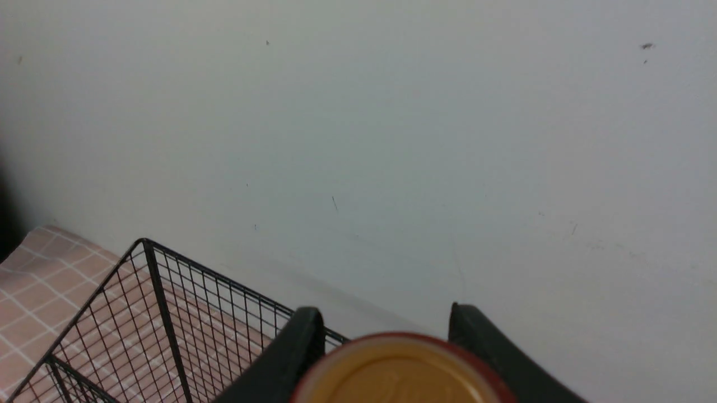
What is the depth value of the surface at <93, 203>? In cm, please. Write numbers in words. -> Seventy-one centimetres
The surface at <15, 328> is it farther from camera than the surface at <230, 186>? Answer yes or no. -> Yes
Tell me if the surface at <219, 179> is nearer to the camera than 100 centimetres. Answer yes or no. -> Yes
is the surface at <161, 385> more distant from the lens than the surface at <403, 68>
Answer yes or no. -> Yes
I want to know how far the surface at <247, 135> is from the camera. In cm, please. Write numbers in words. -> Forty-six centimetres
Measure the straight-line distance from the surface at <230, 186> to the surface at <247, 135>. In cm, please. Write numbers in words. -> Seven centimetres
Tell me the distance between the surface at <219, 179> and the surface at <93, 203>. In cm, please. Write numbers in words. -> Thirty centimetres
